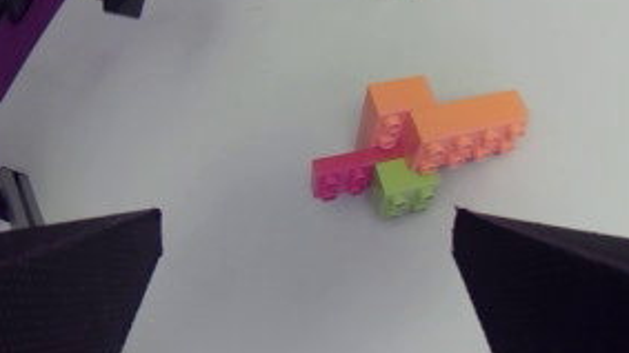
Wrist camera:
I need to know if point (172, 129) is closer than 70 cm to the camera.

Yep

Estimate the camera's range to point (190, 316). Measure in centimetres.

35.7 cm, roughly.

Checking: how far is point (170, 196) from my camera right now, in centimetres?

That's 40.2 cm.

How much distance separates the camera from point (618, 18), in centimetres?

Point (618, 18) sits about 24.9 cm away.

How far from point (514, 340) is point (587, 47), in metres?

Best guess: 0.230 m.

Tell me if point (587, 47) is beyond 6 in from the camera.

Yep

